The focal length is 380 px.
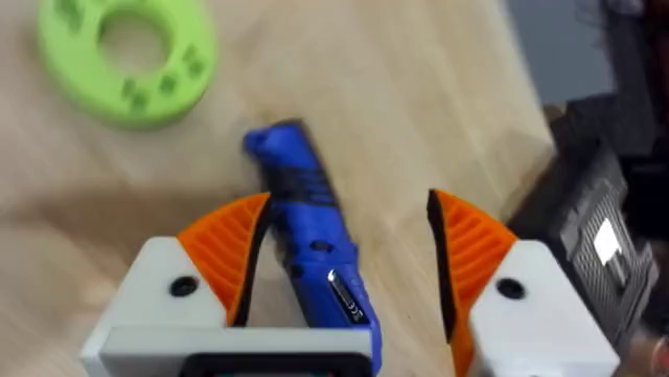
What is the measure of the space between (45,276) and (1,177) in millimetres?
59

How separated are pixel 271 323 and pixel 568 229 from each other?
0.312 meters

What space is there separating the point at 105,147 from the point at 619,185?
523mm

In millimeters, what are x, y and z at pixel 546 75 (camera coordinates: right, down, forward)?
(676, -350, 1247)

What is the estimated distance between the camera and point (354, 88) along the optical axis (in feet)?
1.061

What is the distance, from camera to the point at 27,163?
0.209 metres

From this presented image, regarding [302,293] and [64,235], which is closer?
[64,235]

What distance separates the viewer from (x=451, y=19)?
0.383 meters

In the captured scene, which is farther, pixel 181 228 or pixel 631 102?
pixel 631 102

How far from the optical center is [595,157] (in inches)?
17.35

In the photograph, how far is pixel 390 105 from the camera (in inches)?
13.58

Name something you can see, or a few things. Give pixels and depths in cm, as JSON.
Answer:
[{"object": "screwdriver", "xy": [308, 236], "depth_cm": 26.0}]

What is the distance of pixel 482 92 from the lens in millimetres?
413

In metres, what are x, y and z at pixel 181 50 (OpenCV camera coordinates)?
(-0.094, -0.079, 0.229)

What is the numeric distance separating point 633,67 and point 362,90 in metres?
3.129

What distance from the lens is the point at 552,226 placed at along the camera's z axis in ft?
1.285

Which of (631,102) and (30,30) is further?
(631,102)

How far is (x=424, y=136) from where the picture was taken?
1.209 ft
